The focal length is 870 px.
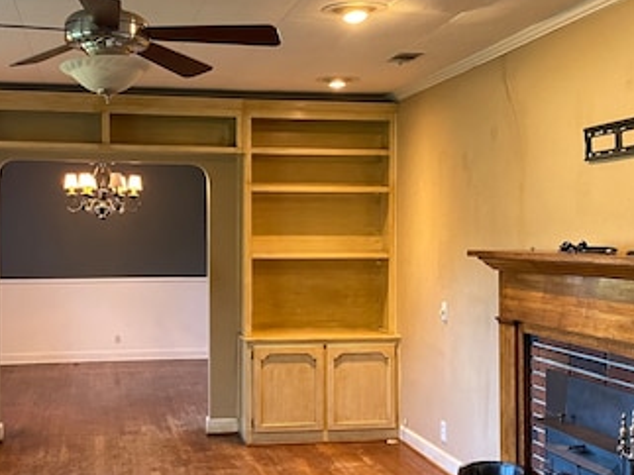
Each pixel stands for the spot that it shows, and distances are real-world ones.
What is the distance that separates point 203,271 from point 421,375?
17.2 ft

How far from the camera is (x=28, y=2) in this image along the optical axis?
12.5 ft

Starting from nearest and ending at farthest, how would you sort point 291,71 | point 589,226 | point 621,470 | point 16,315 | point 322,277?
1. point 621,470
2. point 589,226
3. point 291,71
4. point 322,277
5. point 16,315

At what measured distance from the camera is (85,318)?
1051 cm

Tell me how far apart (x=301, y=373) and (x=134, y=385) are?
3.10m

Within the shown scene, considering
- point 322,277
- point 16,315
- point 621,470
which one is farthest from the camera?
point 16,315

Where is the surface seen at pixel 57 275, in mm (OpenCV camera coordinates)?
(-3154, 468, 10433)

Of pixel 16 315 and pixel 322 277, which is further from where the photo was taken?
pixel 16 315

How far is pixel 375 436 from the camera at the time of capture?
21.2 feet

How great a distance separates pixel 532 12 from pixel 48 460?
4153 mm

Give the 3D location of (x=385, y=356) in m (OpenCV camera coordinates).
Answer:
(0.50, 0.88, 6.45)

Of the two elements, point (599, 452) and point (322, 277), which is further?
point (322, 277)

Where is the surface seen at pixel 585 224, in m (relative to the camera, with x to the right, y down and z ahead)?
(1.22, -0.06, 4.06)

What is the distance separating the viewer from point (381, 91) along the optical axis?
6.48 meters

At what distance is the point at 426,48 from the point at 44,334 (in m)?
7.08

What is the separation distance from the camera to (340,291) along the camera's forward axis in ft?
22.5

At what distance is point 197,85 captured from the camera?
6.20 m

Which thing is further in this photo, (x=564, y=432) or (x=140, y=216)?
(x=140, y=216)

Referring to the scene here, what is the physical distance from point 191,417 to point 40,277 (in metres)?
3.97

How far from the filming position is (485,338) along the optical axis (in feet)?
16.5

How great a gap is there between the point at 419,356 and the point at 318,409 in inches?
33.4

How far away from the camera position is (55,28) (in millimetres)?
4234

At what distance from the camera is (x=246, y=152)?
20.9 feet
